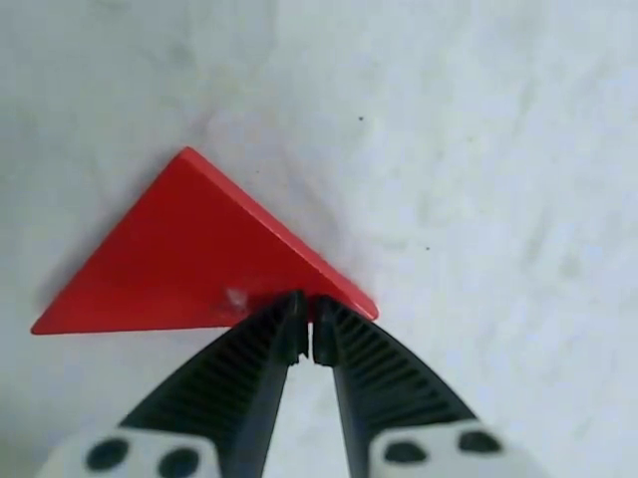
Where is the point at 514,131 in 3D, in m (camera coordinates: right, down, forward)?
(0.052, -0.026, 0.118)

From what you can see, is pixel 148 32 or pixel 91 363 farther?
pixel 91 363

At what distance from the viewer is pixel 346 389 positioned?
0.308 feet

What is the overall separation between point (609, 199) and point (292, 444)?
0.12 metres

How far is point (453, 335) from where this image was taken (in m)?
0.14

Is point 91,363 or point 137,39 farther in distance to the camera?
point 91,363

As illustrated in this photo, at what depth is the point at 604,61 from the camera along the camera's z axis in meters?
0.11

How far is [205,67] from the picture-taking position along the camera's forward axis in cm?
11.1

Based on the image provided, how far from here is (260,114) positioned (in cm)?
11.5

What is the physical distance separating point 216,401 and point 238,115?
68mm

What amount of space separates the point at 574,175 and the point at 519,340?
1.98 inches

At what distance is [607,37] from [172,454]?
133mm

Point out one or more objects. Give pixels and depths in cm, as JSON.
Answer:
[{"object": "white bench", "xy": [478, 149], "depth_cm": 11.9}, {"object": "red triangle", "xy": [189, 254], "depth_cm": 11.9}]

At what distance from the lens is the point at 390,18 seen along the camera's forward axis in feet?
0.36

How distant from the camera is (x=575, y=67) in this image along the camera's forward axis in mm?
113

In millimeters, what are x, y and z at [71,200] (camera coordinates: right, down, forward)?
(-64, -8, 120)

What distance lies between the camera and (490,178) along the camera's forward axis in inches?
4.76
